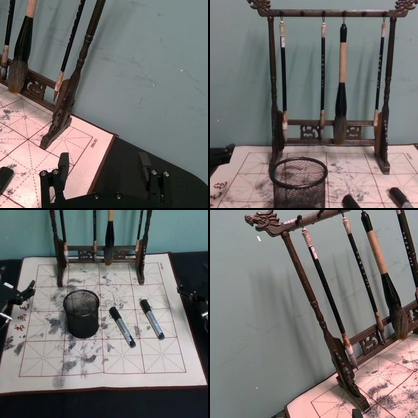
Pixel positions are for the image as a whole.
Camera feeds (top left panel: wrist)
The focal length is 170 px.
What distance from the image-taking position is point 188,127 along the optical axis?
1.308ft

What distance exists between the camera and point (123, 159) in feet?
1.171

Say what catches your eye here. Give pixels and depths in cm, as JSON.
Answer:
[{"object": "tall dark wooden rack", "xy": [66, 99], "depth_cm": 30.2}]

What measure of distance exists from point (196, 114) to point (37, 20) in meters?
0.425

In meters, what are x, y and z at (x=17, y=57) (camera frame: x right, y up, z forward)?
(-0.150, 0.081, 0.289)

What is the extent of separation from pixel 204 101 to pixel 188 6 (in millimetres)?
192

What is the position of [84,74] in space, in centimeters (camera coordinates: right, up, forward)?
(-4.6, 7.1, 41.2)

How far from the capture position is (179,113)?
39.2cm

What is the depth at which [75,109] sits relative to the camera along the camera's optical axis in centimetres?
44.6

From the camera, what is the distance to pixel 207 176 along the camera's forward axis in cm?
42.6

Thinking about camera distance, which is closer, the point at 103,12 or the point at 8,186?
the point at 8,186

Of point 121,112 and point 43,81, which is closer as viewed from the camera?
point 43,81

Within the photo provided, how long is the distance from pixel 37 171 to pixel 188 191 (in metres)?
0.291

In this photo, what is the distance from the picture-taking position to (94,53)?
1.281 feet

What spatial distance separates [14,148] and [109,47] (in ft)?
0.910

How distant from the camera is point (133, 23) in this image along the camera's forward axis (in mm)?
353

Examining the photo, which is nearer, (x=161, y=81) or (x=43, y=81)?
(x=43, y=81)

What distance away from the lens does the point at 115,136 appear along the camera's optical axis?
42.0 centimetres
